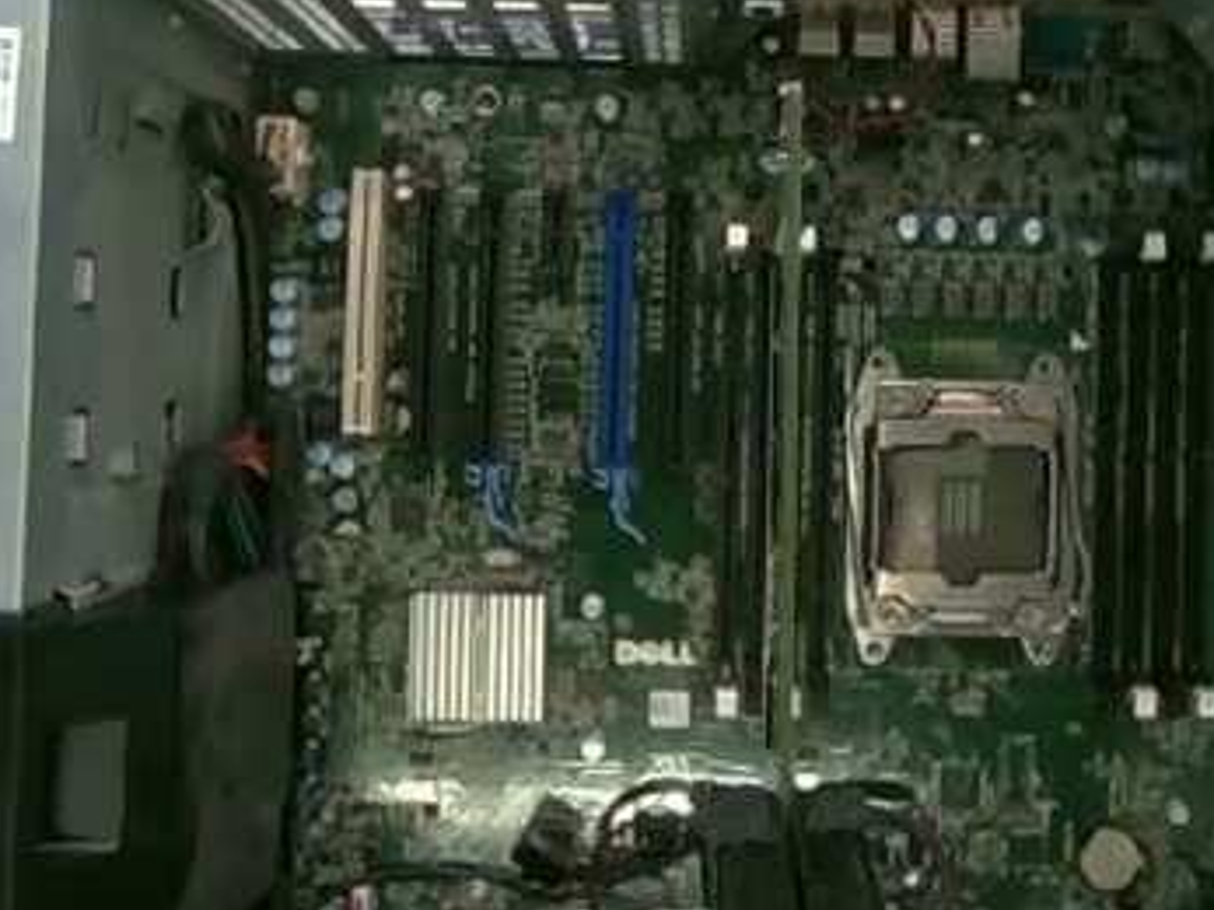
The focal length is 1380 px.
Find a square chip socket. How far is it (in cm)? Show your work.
Pixel: (963, 467)
Edge pixels: (965, 383), (965, 635)
Span in the image = 635 - 383 = 252 px
True span ≈ 8.3 cm
Distance from the camera = focal length * true span / span in the image = 1380 * 8.3 / 252 = 45.5 cm
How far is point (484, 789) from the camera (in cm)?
45.4
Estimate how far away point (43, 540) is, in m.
0.321
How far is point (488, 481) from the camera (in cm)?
45.5
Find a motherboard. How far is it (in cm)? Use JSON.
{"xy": [760, 407], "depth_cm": 46.0}
